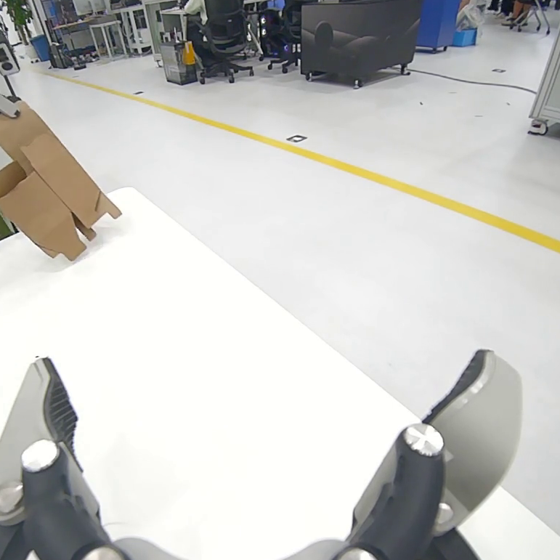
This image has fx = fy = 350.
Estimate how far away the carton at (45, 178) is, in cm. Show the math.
Real span ≈ 14.9 cm
Opposite edges: (3, 214), (72, 156)
Span in the image = √((72 - 3)² + (214 - 156)²) = 90 px
Depth = focal length · real span / span in the image = 350 · 14.9 / 90 = 57.9 cm
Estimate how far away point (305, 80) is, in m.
3.390
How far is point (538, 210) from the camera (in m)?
1.628
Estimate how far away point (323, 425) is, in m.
0.356
